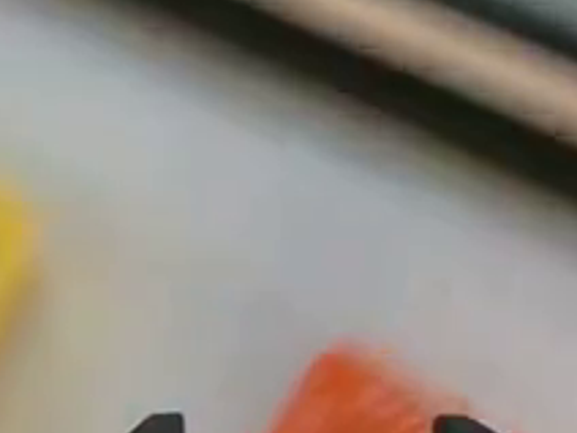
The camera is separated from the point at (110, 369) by 11.8 inches.
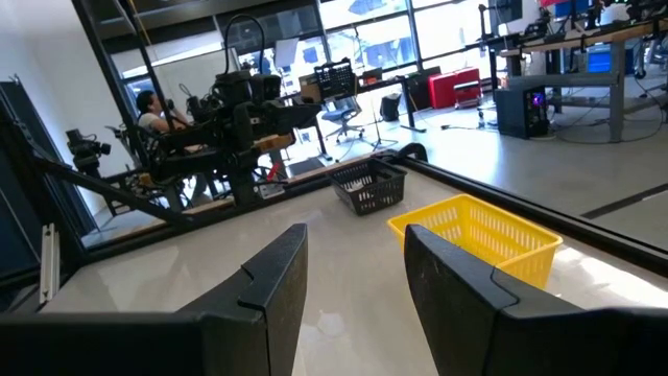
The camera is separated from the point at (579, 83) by 102.9 inches.
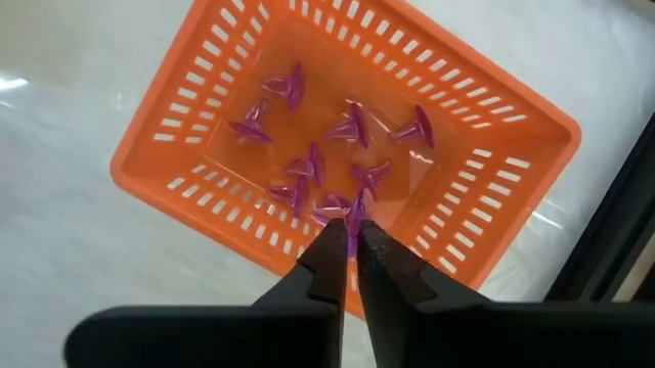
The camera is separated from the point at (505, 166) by 6.1 inches.
